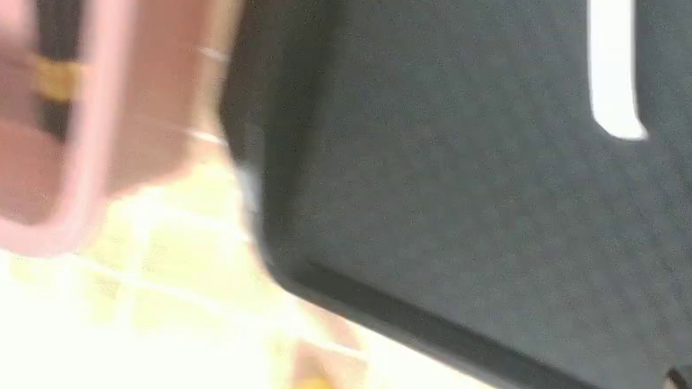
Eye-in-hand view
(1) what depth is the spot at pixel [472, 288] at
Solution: About 344 millimetres.
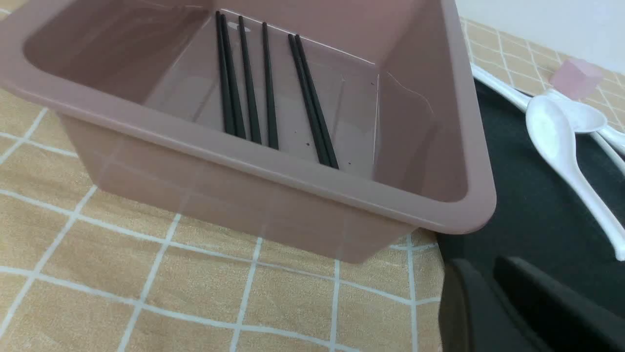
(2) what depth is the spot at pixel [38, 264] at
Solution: About 211 millimetres.
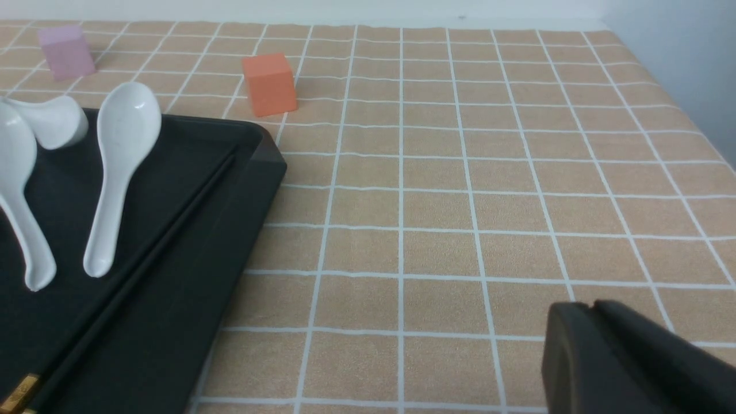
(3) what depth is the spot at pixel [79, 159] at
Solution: About 388 millimetres.
